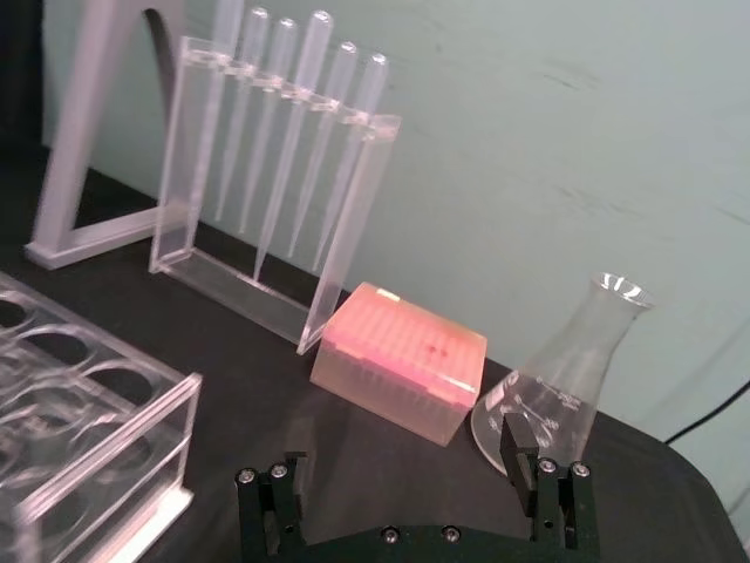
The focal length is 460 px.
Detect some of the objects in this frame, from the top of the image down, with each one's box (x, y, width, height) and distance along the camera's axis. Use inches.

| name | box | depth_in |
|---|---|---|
| clear plastic pipette | [189, 0, 55, 239] | 13.6 |
| white plastic stand | [26, 0, 157, 269] | 12.0 |
| clear pipette stand | [150, 2, 251, 351] | 29.8 |
| clear plastic pipette | [214, 7, 54, 214] | 12.1 |
| clear plastic pipette | [253, 11, 80, 269] | 11.5 |
| clear plastic pipette | [239, 19, 57, 214] | 11.9 |
| clear plastic pipette | [288, 42, 69, 215] | 12.0 |
| clear plastic pipette | [313, 54, 75, 216] | 11.6 |
| glass conical flask | [471, 273, 182, 200] | 11.8 |
| pink pipette tip box | [311, 284, 177, 162] | 12.2 |

